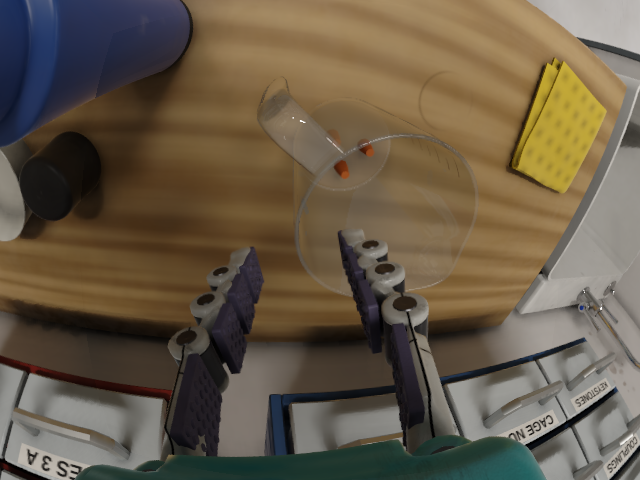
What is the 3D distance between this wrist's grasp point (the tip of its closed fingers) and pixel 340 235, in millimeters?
28

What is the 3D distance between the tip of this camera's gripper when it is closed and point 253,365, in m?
0.349

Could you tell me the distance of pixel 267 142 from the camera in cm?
28.0

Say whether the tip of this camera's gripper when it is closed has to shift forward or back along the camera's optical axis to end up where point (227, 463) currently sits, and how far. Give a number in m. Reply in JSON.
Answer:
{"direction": "back", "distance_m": 0.107}

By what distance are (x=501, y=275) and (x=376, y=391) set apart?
36.5 centimetres

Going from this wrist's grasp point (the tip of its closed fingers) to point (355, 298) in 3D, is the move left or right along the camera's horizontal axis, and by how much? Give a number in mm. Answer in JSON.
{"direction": "right", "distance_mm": 25}

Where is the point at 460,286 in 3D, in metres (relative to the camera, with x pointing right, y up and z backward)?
(0.231, -0.076, -0.462)

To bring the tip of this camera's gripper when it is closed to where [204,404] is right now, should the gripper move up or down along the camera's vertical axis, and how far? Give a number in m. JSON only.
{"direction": "down", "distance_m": 0.033}

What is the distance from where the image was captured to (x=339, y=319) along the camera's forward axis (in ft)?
1.508

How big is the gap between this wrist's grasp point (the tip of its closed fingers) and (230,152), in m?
0.182

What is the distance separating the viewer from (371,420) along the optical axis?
20.1 centimetres

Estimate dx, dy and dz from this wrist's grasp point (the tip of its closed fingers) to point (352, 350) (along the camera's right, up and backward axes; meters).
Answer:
(0.065, -0.170, -0.342)

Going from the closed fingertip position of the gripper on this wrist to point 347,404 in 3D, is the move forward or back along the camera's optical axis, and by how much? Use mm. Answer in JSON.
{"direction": "forward", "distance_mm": 62}

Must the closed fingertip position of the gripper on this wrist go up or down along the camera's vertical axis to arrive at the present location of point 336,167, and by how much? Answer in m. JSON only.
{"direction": "up", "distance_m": 0.087}

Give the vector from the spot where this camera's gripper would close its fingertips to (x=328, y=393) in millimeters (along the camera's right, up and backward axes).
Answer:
(17, -107, -76)

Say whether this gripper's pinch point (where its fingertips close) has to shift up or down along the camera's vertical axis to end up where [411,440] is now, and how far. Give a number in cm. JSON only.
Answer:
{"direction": "down", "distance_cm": 2.9}

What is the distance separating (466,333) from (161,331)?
0.567 meters

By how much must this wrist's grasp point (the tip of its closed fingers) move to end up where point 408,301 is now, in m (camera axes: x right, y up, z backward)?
(0.038, -0.003, 0.057)

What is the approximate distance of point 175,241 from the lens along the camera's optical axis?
0.330 m

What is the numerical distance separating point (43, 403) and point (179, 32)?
0.981 feet
